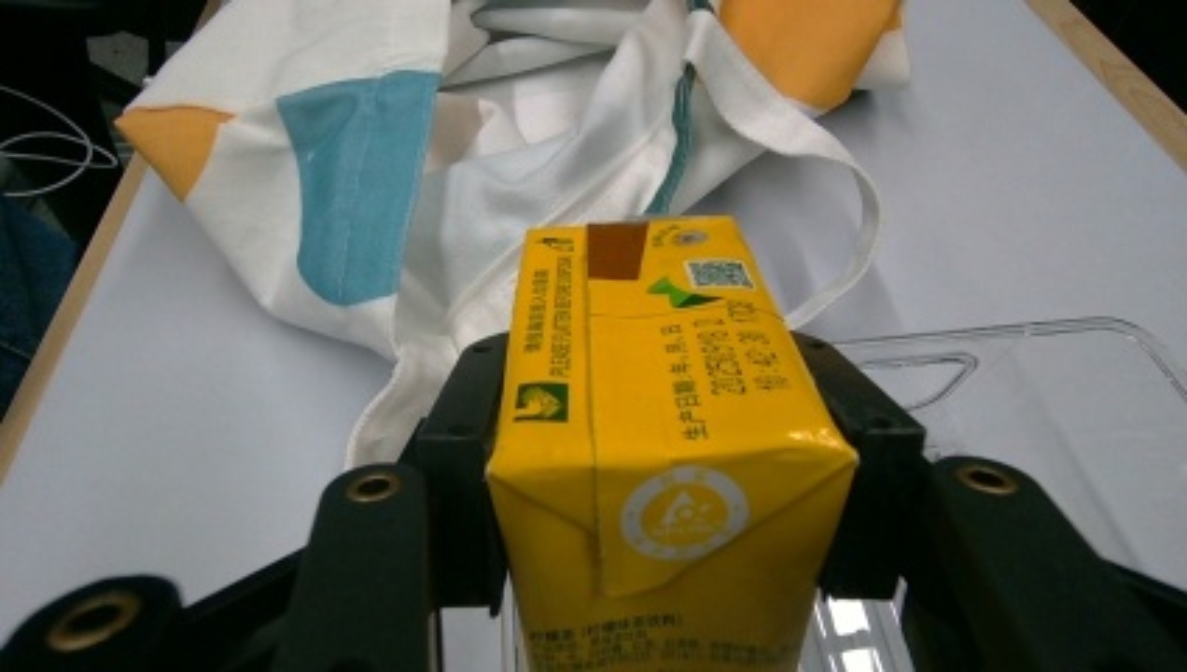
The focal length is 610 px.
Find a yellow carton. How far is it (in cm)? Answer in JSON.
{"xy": [673, 463], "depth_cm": 6.6}
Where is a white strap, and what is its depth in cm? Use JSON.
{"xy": [760, 113], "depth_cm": 23.4}
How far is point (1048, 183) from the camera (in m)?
0.293
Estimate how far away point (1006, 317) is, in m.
0.249
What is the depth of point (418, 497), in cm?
6.7
